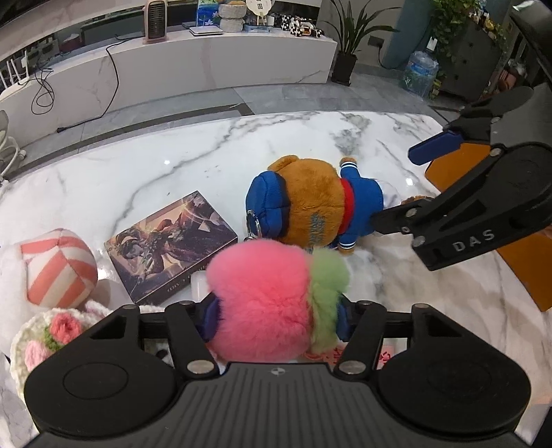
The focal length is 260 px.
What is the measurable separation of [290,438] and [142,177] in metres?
0.257

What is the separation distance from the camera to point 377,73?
184.0cm

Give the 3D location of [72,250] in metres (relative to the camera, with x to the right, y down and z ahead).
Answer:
(-0.122, 0.015, 0.119)

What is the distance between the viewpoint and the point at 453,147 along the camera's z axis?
165 millimetres

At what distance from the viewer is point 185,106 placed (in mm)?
1066

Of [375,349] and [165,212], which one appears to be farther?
[165,212]

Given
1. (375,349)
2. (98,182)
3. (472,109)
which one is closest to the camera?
(375,349)

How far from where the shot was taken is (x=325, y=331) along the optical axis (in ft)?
0.375

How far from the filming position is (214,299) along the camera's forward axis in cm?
11.7

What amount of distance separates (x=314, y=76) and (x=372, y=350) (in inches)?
64.33

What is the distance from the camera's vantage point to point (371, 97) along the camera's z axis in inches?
58.65

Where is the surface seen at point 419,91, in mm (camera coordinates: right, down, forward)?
(1197, -1127, 1716)

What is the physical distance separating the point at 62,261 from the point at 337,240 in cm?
19.9

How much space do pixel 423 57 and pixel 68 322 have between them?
2.371 m

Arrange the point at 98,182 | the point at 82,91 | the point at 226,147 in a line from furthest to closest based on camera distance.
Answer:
the point at 82,91 > the point at 226,147 > the point at 98,182

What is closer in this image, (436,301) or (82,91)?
(436,301)

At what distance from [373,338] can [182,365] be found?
0.059 m

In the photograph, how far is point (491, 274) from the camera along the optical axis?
23.1cm

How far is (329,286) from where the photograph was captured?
4.88 inches

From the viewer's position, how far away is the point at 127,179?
230 millimetres

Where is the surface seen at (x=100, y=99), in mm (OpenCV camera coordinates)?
(-828, -594, 907)

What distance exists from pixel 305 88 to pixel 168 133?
1319 millimetres

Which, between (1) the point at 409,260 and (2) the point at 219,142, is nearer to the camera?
(1) the point at 409,260
